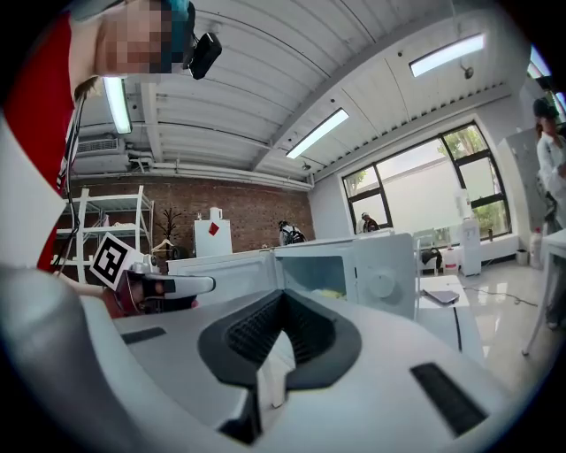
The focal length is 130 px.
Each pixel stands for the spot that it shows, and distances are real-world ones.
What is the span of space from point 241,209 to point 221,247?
1139 millimetres

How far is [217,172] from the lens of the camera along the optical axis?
224.1 centimetres

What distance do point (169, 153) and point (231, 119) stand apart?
4.578 feet

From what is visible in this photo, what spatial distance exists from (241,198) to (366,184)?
9.366 ft

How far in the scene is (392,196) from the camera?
2.323m

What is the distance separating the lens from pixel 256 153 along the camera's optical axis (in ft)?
8.043

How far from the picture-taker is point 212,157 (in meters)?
2.281

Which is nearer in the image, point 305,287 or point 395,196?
point 305,287

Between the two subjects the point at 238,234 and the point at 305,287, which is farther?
the point at 238,234

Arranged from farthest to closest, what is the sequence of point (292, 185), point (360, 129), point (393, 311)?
1. point (292, 185)
2. point (360, 129)
3. point (393, 311)

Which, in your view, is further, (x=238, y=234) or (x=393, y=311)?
(x=238, y=234)

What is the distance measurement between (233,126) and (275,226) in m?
2.175

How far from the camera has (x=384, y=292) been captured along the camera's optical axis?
0.156m

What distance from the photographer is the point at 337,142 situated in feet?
7.602

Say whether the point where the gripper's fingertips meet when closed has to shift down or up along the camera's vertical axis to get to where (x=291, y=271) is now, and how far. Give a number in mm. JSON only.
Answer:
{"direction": "down", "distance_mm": 130}

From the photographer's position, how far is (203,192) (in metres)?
2.322

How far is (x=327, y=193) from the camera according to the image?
3.386 metres

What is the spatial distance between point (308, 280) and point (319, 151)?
280.7 centimetres

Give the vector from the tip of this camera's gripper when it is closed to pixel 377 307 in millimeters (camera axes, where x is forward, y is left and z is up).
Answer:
(58, -155, -79)

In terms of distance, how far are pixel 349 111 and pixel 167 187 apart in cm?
334.6

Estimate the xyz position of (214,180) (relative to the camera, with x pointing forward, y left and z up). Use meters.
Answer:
(2.477, 1.408, 0.902)

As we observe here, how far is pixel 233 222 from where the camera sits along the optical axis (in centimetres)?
257.7

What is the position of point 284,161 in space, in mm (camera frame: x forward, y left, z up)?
(2813, -21, 1400)

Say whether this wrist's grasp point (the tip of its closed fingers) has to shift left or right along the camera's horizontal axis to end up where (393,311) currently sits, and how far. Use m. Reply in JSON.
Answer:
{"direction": "right", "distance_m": 0.169}

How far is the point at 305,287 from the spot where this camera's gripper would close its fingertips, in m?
0.477

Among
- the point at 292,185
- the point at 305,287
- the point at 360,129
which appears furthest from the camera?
the point at 292,185

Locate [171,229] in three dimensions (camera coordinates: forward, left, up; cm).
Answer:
(159.3, 162.2, -7.9)
